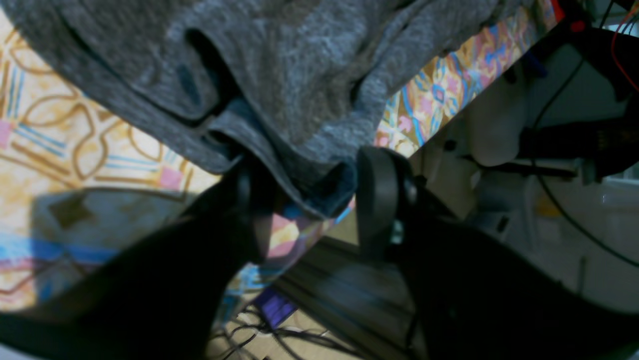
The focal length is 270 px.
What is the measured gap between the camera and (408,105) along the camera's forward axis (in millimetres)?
183

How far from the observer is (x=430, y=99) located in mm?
196

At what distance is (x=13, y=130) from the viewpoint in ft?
0.226

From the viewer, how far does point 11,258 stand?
0.233 ft

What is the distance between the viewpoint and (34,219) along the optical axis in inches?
2.88

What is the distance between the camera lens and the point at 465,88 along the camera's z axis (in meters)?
0.223

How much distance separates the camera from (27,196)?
7.2cm
